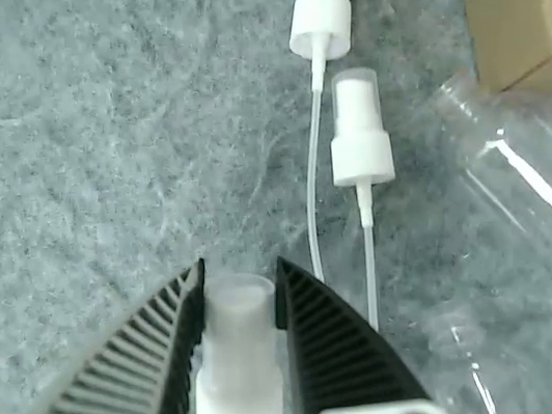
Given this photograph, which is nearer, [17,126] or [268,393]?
[268,393]

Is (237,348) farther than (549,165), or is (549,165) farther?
(549,165)

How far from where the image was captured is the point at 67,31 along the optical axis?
0.188 m

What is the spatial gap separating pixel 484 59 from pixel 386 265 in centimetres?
8.0

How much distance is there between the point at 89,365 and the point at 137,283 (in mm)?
92

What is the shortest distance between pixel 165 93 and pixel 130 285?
3.00 inches

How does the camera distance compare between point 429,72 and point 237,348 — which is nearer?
point 237,348

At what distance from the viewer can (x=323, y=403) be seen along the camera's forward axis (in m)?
0.084

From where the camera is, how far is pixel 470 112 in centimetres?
17.7

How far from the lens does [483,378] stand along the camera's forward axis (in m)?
0.171

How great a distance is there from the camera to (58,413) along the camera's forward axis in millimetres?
79

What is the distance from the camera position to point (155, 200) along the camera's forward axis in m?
0.182

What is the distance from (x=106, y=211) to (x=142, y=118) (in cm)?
3.9

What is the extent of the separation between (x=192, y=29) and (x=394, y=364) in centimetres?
14.7

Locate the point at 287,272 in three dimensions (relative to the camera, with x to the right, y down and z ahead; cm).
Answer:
(0.3, 1.9, 13.2)

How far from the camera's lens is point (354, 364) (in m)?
0.094

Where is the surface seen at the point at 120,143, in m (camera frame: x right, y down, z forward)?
(-0.061, -0.025, 0.184)

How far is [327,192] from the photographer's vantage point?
0.178 metres

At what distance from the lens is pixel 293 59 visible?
182 millimetres

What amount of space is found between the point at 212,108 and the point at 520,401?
0.158 metres

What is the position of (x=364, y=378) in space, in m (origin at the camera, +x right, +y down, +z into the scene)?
(0.017, 0.033, 0.090)
